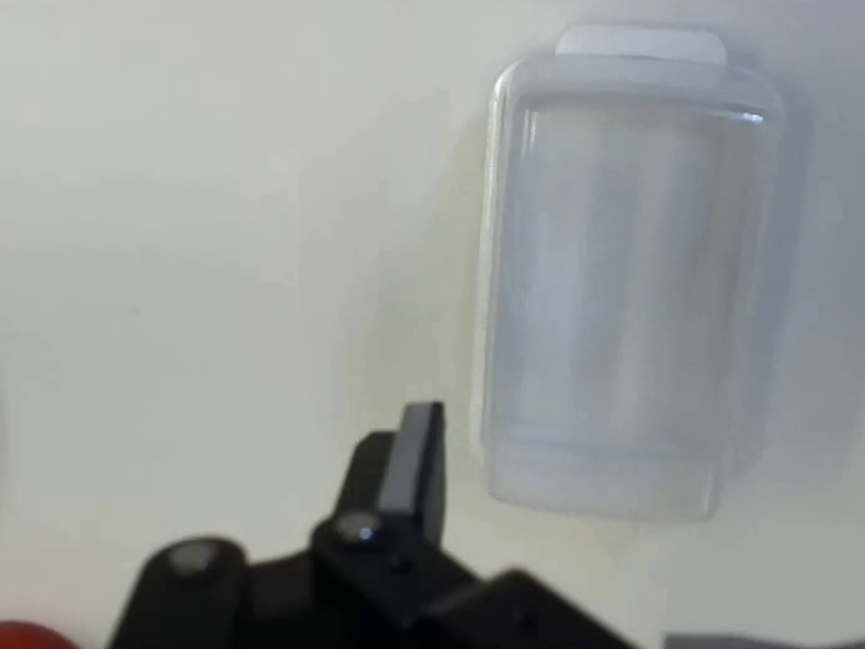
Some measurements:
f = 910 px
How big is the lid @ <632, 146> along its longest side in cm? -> 18.7 centimeters or so.
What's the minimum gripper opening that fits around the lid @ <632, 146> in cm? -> My estimate is 10.6 centimeters.
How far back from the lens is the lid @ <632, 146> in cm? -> About 33.4 centimeters from the camera.
